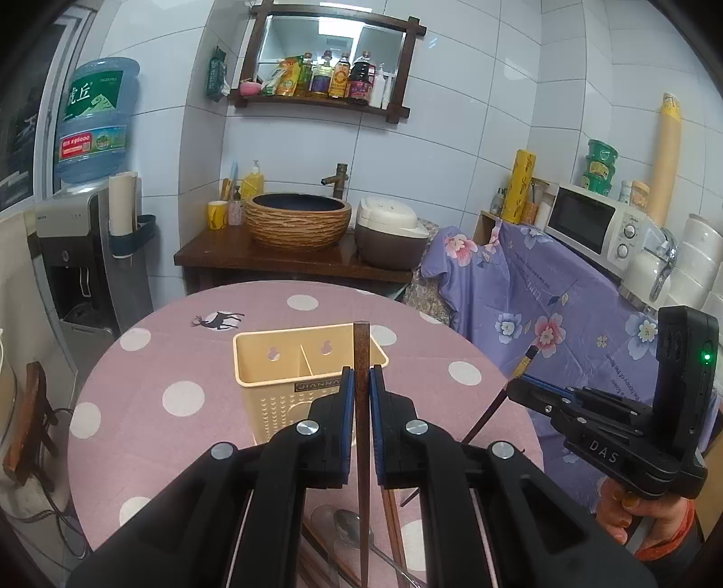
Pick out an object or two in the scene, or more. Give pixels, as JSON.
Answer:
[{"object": "brown chopstick", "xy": [360, 358]}]

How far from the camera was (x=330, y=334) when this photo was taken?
30.2 cm

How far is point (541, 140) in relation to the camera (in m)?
1.01

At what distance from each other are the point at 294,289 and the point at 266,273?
0.25 metres

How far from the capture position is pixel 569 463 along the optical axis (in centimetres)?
53.6

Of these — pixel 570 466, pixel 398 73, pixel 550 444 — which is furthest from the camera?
pixel 398 73

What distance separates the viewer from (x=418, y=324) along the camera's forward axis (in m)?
0.62

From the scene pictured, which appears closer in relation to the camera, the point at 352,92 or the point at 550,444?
the point at 550,444

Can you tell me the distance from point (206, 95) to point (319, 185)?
2.111 feet

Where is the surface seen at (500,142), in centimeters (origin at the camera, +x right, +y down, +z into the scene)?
(70.8, -82.0, 111.2)

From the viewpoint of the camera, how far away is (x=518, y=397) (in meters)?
0.17

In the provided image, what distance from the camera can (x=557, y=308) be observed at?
2.530 feet

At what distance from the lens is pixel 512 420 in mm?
401

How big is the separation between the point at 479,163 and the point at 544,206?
39.9cm

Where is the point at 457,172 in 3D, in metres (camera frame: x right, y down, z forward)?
(0.460, -0.637, 1.183)

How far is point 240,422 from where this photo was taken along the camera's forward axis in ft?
1.07

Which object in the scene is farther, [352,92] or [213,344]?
[352,92]

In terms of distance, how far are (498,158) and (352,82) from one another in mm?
818
